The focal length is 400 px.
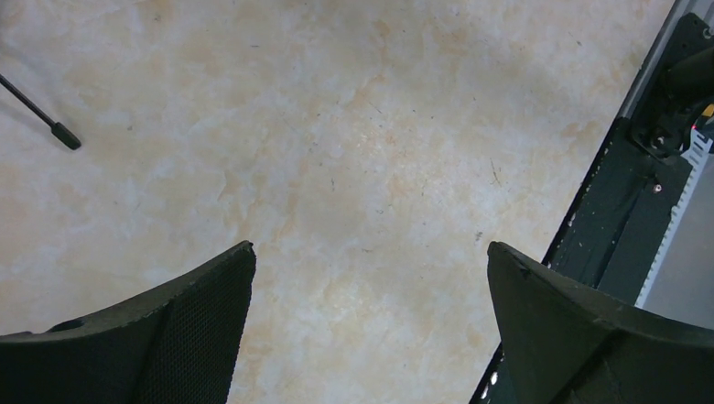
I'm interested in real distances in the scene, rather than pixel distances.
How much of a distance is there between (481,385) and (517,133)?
0.861ft

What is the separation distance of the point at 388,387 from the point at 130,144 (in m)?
0.312

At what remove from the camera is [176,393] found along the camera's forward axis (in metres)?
0.091

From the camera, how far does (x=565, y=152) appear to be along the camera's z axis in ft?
1.413

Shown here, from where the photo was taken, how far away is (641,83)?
460mm

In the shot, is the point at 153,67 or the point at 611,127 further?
the point at 611,127

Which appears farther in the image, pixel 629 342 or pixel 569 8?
pixel 569 8

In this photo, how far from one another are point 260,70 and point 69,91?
6.08 inches

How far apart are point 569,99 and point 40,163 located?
20.27 inches

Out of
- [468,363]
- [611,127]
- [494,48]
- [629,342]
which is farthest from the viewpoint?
[611,127]

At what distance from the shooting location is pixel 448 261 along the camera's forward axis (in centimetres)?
39.0

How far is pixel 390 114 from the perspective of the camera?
38.9 centimetres

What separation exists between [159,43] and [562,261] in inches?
17.59

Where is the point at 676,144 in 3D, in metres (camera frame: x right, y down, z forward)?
(0.380, -0.069, 0.451)

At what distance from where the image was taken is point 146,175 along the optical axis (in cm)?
33.7

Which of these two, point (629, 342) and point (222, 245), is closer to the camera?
point (629, 342)

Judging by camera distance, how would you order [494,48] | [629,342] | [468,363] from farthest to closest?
[494,48], [468,363], [629,342]

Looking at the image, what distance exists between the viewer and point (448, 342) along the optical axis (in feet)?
1.256

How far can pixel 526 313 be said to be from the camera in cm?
10.9

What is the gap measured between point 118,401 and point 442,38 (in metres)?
0.417

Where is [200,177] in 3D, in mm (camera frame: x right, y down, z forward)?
(-134, -21, 346)

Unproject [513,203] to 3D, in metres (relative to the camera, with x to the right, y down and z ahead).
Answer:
(0.165, 0.002, 0.411)

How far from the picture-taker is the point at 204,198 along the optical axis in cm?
34.5
